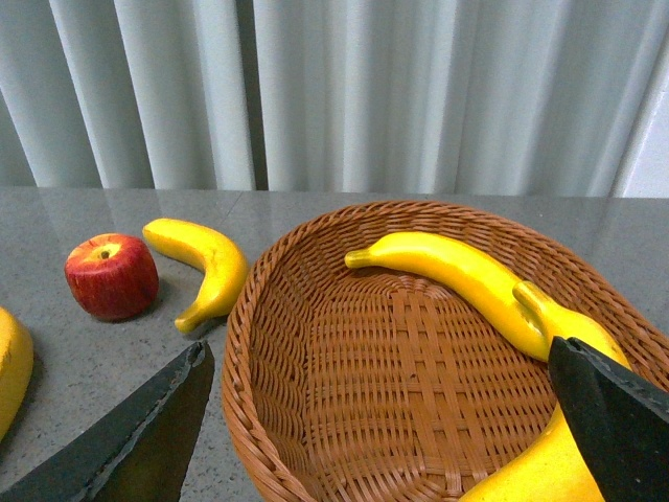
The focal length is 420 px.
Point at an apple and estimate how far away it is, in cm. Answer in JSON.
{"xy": [110, 269], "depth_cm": 33.0}
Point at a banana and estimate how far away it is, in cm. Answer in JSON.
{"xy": [195, 245], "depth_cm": 40.2}
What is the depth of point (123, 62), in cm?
57.9
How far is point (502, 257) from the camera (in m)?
0.374
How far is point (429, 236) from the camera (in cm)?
38.4
